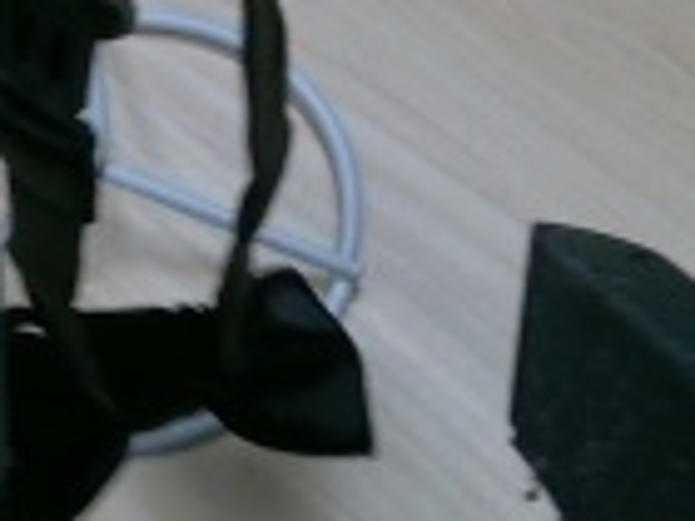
[request] Estimate the camera's range to the bow at (186, 384).
[reply] 22.6 cm
[request] Could you work out the distance between the bow at (186, 384) and pixel (349, 498)?
[reply] 6.4 cm
[request] How far do you reckon pixel (305, 141) is from pixel (141, 7)?
[reply] 7.1 cm
[request] How far from the camera would you say pixel (305, 141) is?
[reply] 31.3 cm
